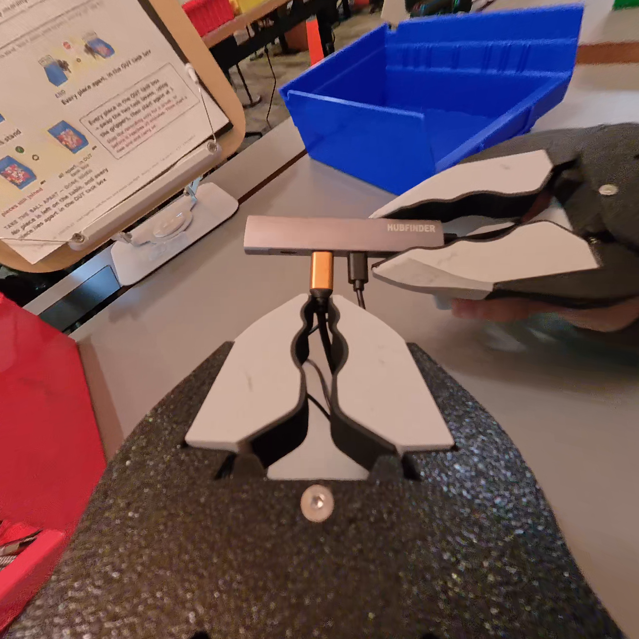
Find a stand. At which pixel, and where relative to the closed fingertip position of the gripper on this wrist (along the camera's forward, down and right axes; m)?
(104, 114), offset (0.156, -0.218, -0.240)

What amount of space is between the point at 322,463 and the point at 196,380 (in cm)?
15.8

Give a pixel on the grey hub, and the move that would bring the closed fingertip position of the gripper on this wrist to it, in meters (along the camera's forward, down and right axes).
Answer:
(342, 235), offset (-0.002, -0.034, 0.013)

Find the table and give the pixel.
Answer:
(518, 432)

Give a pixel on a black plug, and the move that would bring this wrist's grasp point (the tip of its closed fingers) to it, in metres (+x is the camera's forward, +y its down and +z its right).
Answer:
(358, 268), offset (-0.004, -0.016, 0.021)

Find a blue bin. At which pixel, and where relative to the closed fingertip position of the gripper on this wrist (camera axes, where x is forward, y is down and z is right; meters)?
[432,100], offset (0.279, -0.335, 0.178)

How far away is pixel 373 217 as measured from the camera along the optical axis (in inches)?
5.91

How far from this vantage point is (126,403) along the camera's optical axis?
0.289 meters

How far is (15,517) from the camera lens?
0.517 feet

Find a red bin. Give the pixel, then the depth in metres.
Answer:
(38, 397), 0.239 metres

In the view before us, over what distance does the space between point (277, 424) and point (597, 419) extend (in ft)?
0.712

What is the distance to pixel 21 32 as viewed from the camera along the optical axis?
0.865 ft

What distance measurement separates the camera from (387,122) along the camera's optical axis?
27.0 centimetres

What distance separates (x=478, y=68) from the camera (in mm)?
352

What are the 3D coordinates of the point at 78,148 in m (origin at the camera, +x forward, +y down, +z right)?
(0.294, -0.188, -0.264)

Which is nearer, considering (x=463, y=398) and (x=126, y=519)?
(x=126, y=519)

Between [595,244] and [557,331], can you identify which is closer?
[595,244]

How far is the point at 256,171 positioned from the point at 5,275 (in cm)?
218.4

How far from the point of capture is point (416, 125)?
24.4 cm

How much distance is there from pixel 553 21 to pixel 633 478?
1.394ft

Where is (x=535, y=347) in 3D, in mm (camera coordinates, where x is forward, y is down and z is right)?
(203, 22, 164)

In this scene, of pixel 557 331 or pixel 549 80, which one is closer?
pixel 557 331

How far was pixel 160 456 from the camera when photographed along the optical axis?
0.198 feet
